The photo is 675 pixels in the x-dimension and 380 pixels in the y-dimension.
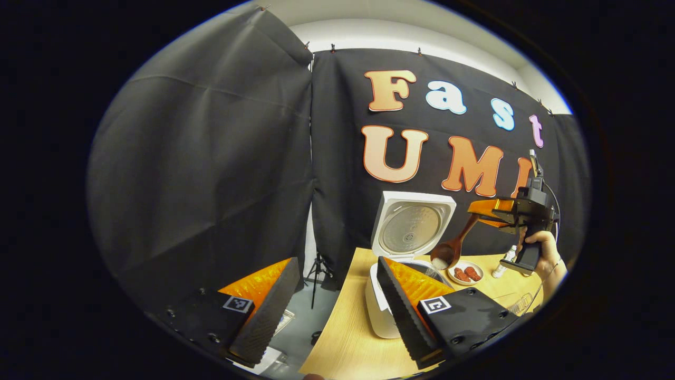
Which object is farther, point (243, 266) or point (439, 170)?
point (439, 170)

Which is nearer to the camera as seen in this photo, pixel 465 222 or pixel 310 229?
pixel 465 222

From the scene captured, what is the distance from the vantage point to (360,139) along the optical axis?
83.8cm

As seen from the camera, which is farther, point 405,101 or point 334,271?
point 334,271

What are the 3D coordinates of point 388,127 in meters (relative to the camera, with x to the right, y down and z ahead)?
(0.255, -0.356, 0.756)

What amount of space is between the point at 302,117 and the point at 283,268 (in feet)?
2.72

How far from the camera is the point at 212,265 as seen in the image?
317 millimetres

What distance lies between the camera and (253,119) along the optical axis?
44.5 cm

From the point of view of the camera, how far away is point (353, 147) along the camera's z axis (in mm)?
875

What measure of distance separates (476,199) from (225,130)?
1.09 m

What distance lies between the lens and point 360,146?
849 mm

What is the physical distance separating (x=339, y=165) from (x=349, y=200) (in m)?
0.24

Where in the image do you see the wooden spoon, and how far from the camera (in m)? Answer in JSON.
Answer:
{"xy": [453, 245], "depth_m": 0.291}

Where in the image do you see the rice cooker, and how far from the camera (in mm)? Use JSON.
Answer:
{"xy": [381, 311], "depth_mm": 291}

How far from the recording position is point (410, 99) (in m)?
0.69

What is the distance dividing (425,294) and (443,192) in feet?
2.63

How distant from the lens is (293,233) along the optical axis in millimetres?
843

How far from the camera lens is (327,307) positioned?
1001 mm

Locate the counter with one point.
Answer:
(348, 343)

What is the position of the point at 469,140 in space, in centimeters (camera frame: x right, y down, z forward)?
(66.8, -29.1, 62.3)
